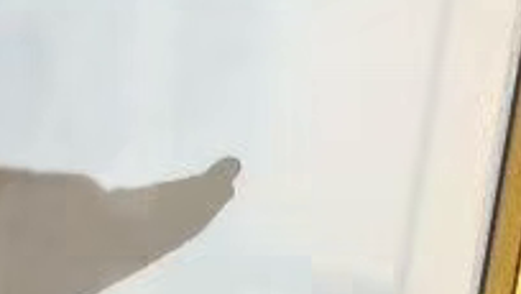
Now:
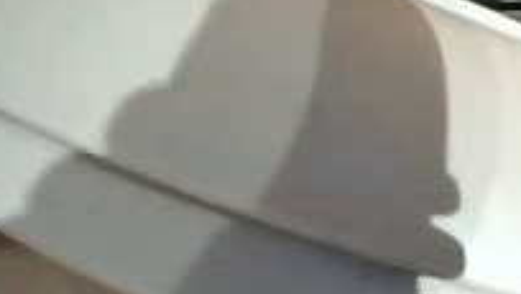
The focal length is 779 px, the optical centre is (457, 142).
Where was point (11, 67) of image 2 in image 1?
out of view
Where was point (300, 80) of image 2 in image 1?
out of view
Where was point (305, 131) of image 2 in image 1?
out of view
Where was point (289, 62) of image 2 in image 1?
out of view
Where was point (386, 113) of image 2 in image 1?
out of view
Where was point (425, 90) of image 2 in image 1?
out of view
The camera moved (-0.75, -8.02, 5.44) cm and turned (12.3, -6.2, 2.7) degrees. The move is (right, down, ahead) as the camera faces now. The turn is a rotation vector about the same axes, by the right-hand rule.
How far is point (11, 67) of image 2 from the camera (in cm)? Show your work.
In image 1: out of view, so can't triangulate
Depth by eye ≈ 8.1 cm
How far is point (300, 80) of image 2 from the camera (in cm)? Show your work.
In image 1: out of view, so can't triangulate
Depth by eye ≈ 8.6 cm
